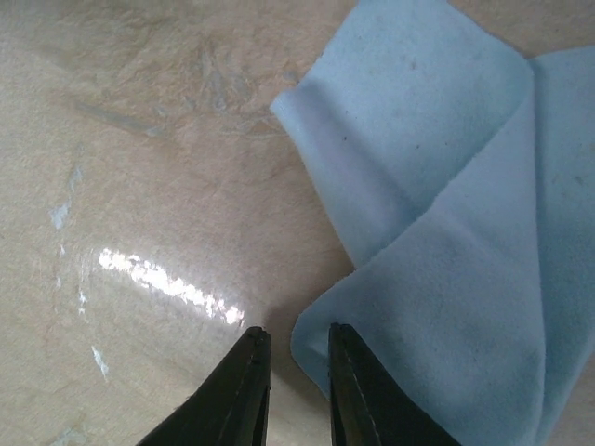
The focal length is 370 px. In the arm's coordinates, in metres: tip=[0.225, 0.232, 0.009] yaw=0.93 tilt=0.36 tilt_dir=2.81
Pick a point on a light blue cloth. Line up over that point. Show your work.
Light blue cloth: at (422, 125)
Going straight down, the gripper lands at: (300, 346)
Offset right in the picture ~ 0.029 m
Offset up in the picture ~ 0.057 m
Picture right, in the arm's axes = (cos(yaw), sin(yaw)) = (cos(0.93), sin(0.93)) = (0.598, 0.802)
Picture up, in the arm's axes = (-sin(yaw), cos(yaw)) = (-0.802, 0.598)
Move = offset right * picture right + offset up * picture up = 0.029 * (0.598, 0.802) + 0.057 * (-0.802, 0.598) = (-0.028, 0.057) m
Target = tip + move = (0.225, 0.232) + (-0.028, 0.057) = (0.197, 0.289) m
Distance to move = sqrt((-0.028)**2 + 0.057**2) = 0.064 m
Lined up before the move (within 0.02 m)? 0.064 >= 0.02, so no
